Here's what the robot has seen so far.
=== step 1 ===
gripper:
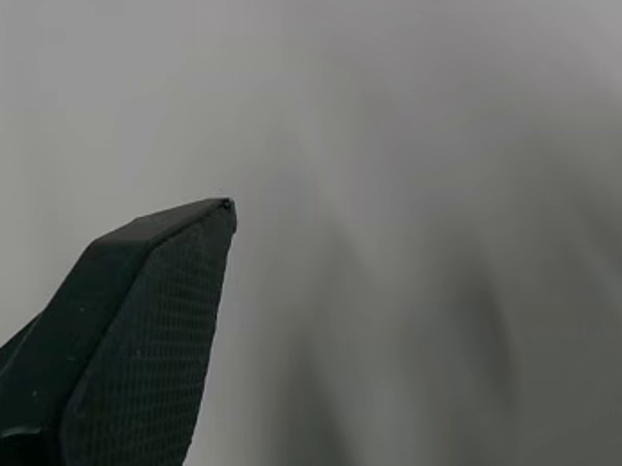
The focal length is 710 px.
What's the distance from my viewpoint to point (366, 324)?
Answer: around 129 mm
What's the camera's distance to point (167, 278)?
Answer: around 81 mm
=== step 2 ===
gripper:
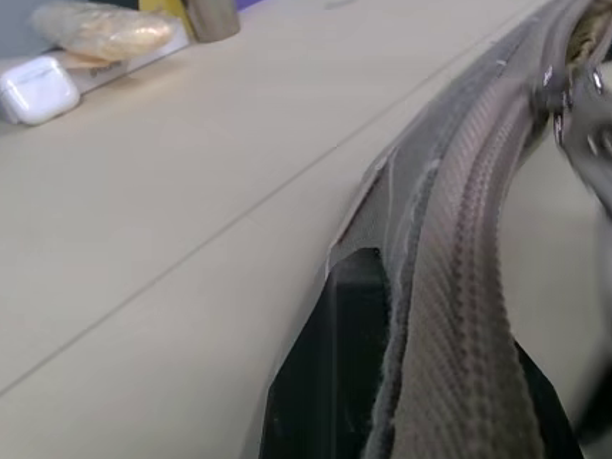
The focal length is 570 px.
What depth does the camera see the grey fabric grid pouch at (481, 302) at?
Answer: around 62 mm
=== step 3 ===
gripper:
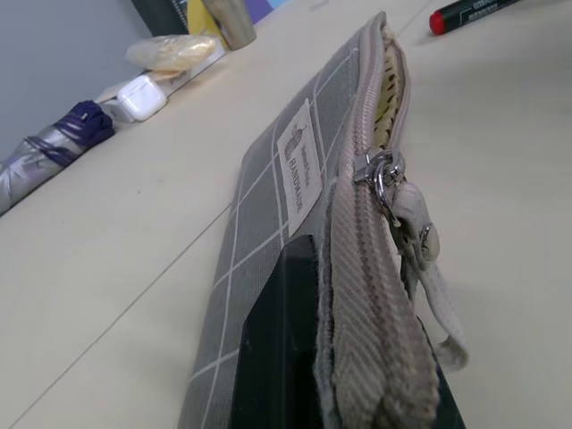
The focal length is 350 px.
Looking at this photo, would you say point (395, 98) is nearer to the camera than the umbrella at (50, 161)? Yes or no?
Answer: yes
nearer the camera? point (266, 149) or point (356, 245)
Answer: point (356, 245)
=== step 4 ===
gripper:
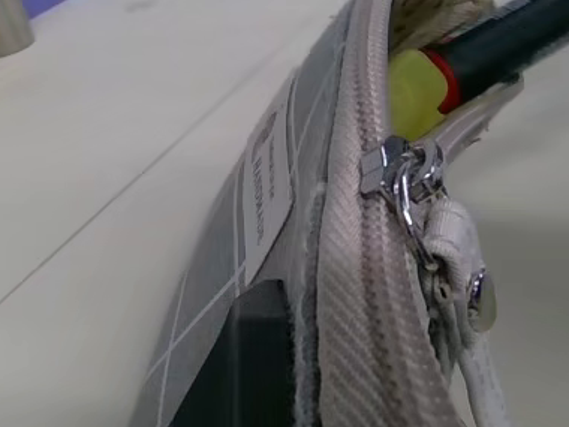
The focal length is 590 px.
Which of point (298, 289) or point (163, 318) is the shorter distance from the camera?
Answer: point (298, 289)
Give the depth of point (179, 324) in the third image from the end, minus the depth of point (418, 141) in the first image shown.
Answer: 74 mm
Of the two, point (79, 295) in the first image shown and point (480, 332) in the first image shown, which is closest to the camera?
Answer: point (79, 295) in the first image shown
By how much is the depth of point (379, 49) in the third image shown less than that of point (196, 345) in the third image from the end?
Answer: 76 mm
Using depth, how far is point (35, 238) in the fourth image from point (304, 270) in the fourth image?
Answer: around 220 mm
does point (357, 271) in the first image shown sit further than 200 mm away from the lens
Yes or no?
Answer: no
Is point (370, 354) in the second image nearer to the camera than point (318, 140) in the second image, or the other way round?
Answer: point (370, 354) in the second image
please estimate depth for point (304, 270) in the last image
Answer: around 74 mm
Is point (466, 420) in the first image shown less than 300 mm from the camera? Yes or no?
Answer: yes
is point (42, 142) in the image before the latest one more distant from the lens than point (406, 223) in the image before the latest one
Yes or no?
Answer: yes
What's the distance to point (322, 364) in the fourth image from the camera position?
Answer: around 64 mm
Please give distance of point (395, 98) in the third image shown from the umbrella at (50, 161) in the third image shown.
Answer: around 459 mm
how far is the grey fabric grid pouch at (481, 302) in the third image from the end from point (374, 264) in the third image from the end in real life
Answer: around 15 mm
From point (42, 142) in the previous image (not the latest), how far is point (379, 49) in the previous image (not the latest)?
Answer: around 452 mm
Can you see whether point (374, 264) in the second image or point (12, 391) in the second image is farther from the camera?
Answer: point (12, 391) in the second image
